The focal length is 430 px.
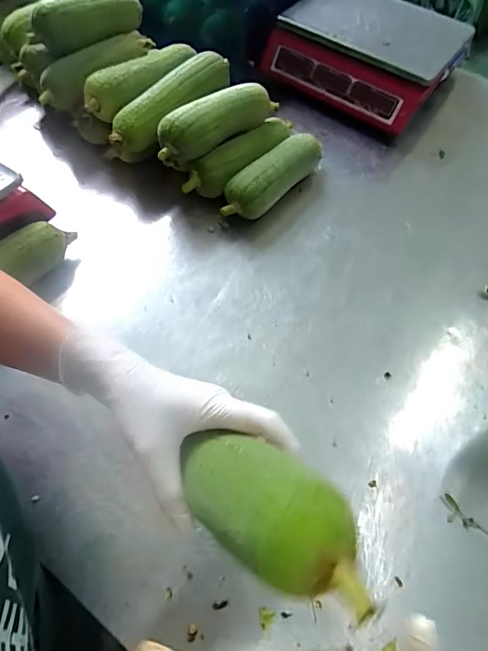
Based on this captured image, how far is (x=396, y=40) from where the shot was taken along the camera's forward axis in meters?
0.71

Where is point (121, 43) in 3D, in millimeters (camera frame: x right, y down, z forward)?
(-203, -460, 664)

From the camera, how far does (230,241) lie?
617mm

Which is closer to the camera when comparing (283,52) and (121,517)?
(121,517)

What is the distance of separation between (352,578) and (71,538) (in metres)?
0.31

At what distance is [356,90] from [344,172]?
0.15m

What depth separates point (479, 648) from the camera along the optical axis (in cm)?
39.5

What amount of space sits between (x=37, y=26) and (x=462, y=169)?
69.8cm

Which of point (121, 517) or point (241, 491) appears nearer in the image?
point (241, 491)

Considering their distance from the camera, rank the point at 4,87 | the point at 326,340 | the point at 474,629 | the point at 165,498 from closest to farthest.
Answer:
the point at 165,498 → the point at 474,629 → the point at 326,340 → the point at 4,87

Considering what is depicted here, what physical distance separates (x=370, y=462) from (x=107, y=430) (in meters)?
0.28

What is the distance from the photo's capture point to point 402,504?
45.4 centimetres

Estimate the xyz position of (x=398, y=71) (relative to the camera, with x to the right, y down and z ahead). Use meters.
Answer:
(0.238, -0.401, 0.674)

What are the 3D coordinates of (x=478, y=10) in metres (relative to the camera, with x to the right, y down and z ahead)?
(1.142, -1.560, 2.133)

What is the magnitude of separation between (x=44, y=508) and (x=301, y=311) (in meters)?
0.36

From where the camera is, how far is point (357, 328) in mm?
546

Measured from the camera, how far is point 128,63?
2.054ft

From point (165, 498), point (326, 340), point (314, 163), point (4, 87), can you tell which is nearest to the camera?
point (165, 498)

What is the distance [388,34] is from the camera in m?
0.72

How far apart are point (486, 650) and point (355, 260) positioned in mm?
424

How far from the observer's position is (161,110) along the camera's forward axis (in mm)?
594

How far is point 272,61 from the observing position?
78.8 cm

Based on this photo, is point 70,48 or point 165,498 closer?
point 165,498
